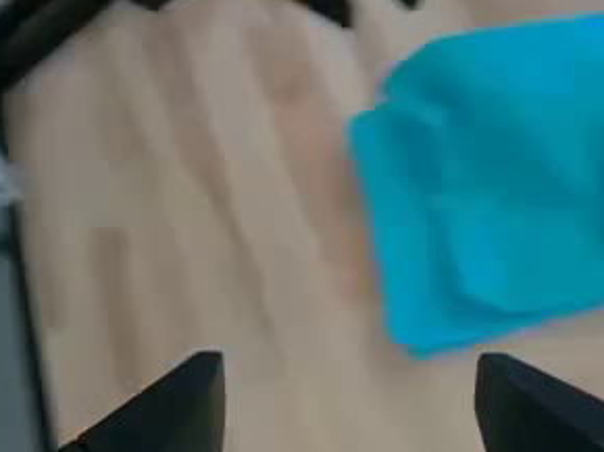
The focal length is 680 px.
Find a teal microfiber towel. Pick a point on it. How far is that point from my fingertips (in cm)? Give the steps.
Where the fingertips would meet: at (371, 380), depth ≈ 10.9 cm
Teal microfiber towel: at (546, 217), depth ≈ 32.4 cm
Ahead = object depth - fingertip depth = 32.4 - 10.9 = 21.5 cm
Right of the fingertips ≈ 10.5 cm
Down from the fingertips ≈ -4.1 cm
Distance = sqrt(ahead^2 + right^2 + down^2) = sqrt(21.5^2 + 10.5^2 + (-4.1)^2) = 24.3 cm
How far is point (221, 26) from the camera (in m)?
0.482
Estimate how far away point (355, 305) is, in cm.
37.9
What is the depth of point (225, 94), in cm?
46.4
